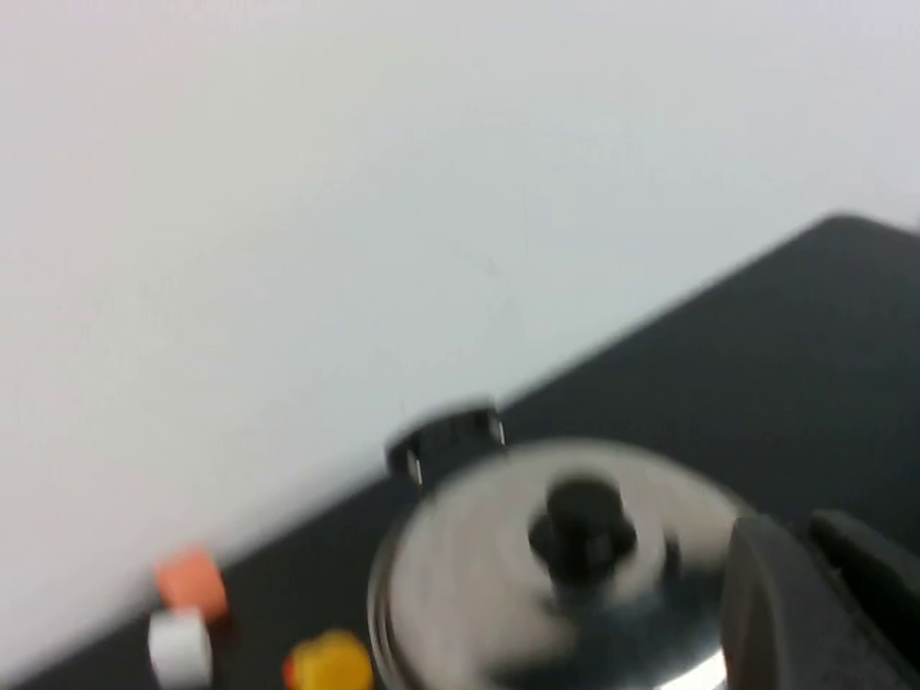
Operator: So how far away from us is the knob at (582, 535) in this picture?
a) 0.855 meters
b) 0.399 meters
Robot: b) 0.399 meters
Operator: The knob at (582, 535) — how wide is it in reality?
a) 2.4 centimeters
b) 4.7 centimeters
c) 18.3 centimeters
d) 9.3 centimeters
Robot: b) 4.7 centimeters
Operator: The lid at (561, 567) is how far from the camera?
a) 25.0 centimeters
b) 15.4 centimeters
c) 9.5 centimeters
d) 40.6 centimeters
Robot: d) 40.6 centimeters
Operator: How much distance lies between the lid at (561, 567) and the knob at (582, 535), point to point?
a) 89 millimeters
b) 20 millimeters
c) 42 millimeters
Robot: b) 20 millimeters
